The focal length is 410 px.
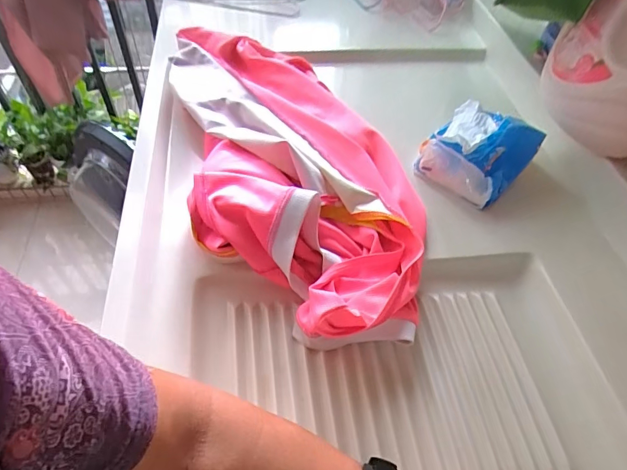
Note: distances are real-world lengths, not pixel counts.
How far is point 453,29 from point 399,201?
498mm

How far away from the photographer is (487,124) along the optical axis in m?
0.507

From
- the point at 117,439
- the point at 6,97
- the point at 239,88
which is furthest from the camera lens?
the point at 6,97

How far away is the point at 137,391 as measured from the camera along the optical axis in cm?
22.1

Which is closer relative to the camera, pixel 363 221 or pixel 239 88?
pixel 363 221

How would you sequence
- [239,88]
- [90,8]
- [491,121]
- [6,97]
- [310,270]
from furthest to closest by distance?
[6,97] > [90,8] > [239,88] > [491,121] > [310,270]

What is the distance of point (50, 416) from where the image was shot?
0.557 feet

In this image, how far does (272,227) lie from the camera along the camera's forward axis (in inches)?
14.90

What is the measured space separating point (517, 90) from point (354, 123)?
0.436 metres

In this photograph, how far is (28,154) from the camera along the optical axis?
150.3 centimetres

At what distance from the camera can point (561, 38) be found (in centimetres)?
51.8

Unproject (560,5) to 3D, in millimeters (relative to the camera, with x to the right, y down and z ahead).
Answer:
(253, -235, 441)

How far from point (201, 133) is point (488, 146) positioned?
341 millimetres

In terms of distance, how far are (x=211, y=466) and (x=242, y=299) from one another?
0.168 metres

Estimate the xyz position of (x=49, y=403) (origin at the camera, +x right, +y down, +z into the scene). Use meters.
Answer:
(-0.113, 0.072, 0.170)

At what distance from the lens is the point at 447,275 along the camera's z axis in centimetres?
44.6

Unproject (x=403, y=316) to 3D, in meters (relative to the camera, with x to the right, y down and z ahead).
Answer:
(0.082, 0.075, 0.379)

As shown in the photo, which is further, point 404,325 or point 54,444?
point 404,325

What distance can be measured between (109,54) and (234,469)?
1.552 meters

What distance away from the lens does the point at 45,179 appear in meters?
1.567

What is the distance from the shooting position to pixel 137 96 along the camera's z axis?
1558 millimetres

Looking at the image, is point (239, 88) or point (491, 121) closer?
point (491, 121)

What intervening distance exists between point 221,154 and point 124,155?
539mm
